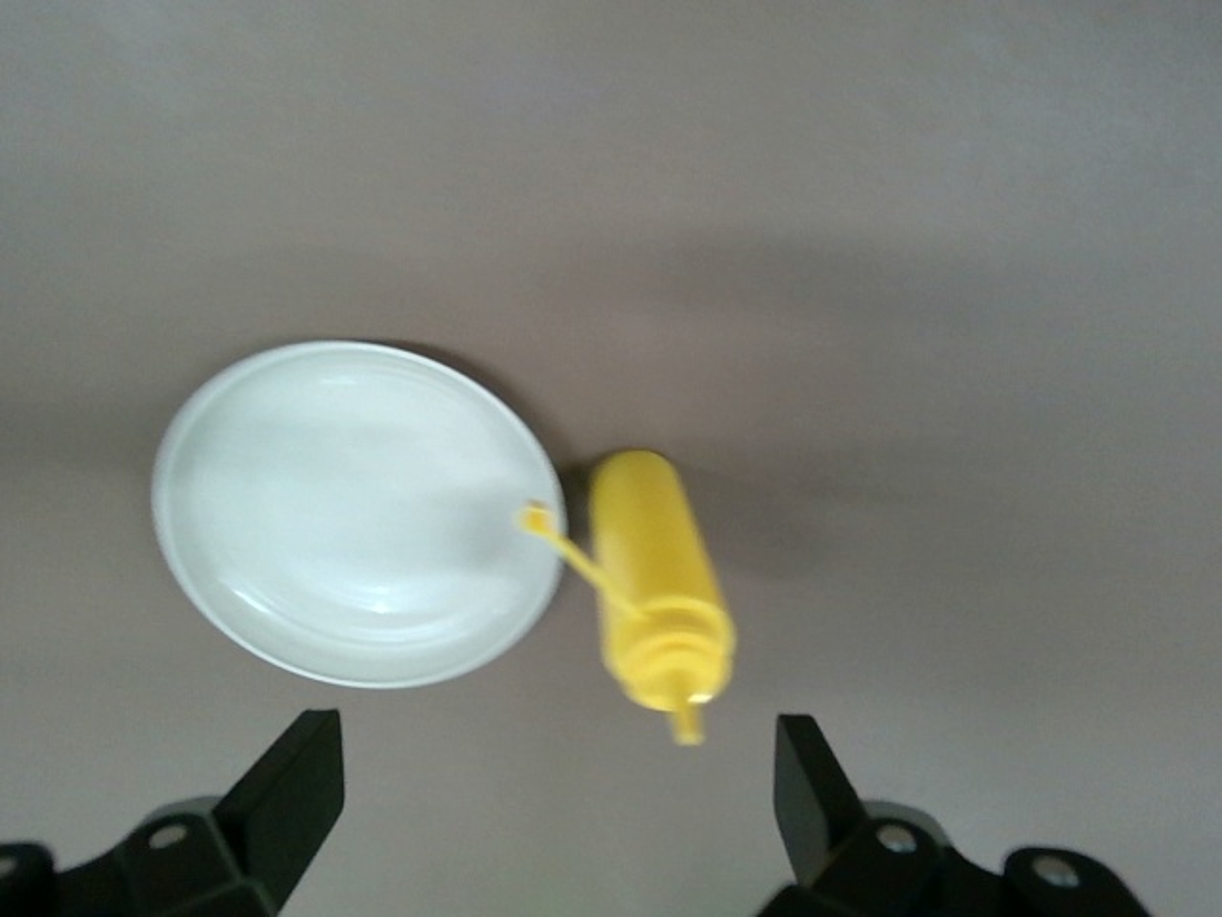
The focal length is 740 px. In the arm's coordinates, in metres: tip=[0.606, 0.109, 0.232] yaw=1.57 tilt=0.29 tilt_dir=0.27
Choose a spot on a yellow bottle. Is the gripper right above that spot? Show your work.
Yellow bottle: pixel (657, 583)
Going straight down, the gripper lands at: (551, 401)
Gap right in the image ≈ 0.038 m
Gap up in the image ≈ -0.038 m
Image right, in the arm's axes = (cos(yaw), sin(yaw)) = (cos(1.57), sin(1.57)) = (0.001, 1.000)
Image up, in the arm's axes = (-sin(yaw), cos(yaw)) = (-1.000, 0.001)
Move = gap right × image right + gap up × image up = 0.038 × (0.001, 1.000) + (-0.038) × (-1.000, 0.001) = (0.038, 0.038) m
Target = tip + move = (0.606, 0.109) + (0.038, 0.038) = (0.644, 0.147) m
Length of the move = √(0.038² + 0.038²) = 0.054 m
Lined up (within 0.02 m)? 0.054 ≥ 0.02, so no
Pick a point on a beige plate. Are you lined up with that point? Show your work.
Beige plate: pixel (354, 509)
Going straight down, the gripper lands at: (551, 401)
Gap right in the image ≈ -0.107 m
Gap up in the image ≈ -0.055 m
Image right, in the arm's axes = (cos(yaw), sin(yaw)) = (cos(1.57), sin(1.57)) = (0.001, 1.000)
Image up, in the arm's axes = (-sin(yaw), cos(yaw)) = (-1.000, 0.001)
Move = gap right × image right + gap up × image up = -0.107 × (0.001, 1.000) + (-0.055) × (-1.000, 0.001) = (0.055, -0.107) m
Target = tip + move = (0.606, 0.109) + (0.055, -0.107) = (0.661, 0.002) m
Length of the move = √(0.055² + (-0.107)²) = 0.120 m
Lined up (within 0.02 m)? 0.120 ≥ 0.02, so no
